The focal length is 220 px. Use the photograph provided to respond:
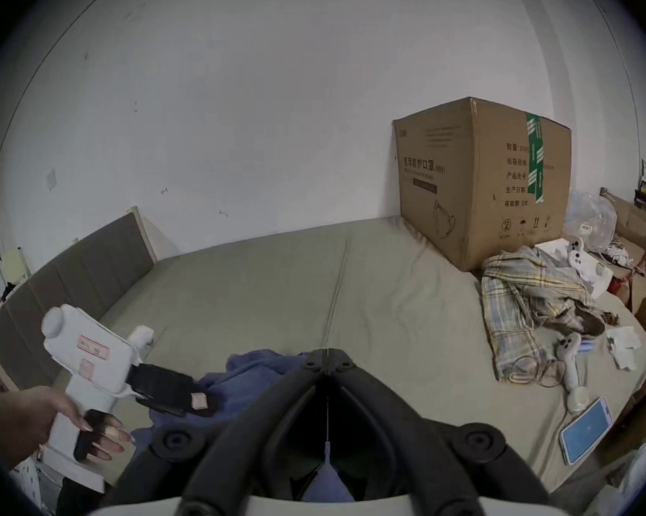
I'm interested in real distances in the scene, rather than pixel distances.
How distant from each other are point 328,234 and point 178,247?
36.00 inches

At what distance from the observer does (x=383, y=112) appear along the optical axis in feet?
2.88

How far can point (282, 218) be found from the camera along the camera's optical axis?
3.624ft

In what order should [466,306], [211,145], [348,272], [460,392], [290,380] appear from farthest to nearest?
[211,145] → [348,272] → [466,306] → [460,392] → [290,380]

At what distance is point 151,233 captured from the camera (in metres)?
1.09

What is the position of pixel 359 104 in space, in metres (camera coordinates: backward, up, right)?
(-0.862, 0.727, 0.170)

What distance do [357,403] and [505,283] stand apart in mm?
555

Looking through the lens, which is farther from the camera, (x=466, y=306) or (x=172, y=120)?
(x=172, y=120)

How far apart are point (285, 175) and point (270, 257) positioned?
42.6cm

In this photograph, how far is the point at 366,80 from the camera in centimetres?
80.1

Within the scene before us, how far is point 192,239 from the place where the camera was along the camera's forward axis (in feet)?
3.69

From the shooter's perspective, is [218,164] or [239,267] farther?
[218,164]

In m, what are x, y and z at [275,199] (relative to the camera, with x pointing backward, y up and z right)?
(-1.059, 0.296, -0.242)

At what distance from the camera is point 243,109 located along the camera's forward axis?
84.3 centimetres

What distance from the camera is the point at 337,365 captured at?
0.293 feet

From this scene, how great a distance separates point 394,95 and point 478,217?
0.76 meters

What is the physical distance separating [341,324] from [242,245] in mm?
761

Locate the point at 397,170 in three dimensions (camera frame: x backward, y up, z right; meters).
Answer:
(-1.013, 0.447, 0.374)

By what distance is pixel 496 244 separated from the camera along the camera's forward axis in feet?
1.73

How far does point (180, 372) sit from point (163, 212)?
1031 millimetres

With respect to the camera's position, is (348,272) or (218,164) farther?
(218,164)

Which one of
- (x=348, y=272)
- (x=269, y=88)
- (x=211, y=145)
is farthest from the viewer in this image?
(x=211, y=145)

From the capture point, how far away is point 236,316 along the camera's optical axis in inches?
21.91
